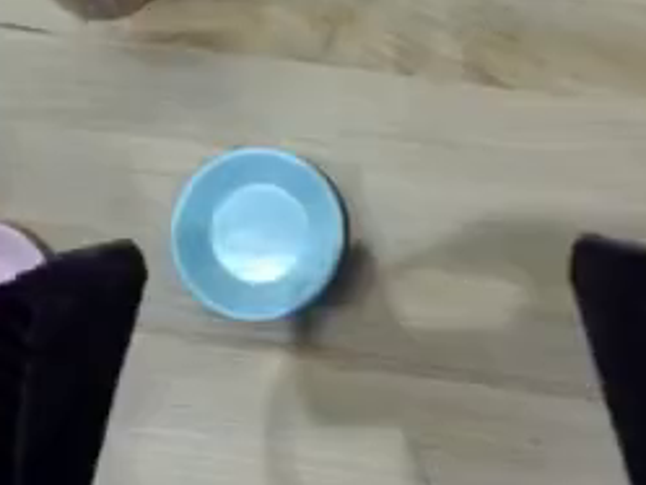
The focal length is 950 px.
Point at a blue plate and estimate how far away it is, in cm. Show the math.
Position in the image: (260, 229)
Endpoints: (172, 234), (346, 234)
Size in pixels = 346 − 172 = 174 px
Physical size ≈ 7.9 cm
Depth = focal length × physical size / size in pixels = 950 × 7.9 / 174 = 43.1 cm
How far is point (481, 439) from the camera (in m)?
0.423
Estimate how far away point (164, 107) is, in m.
0.446
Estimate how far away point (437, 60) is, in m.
0.441
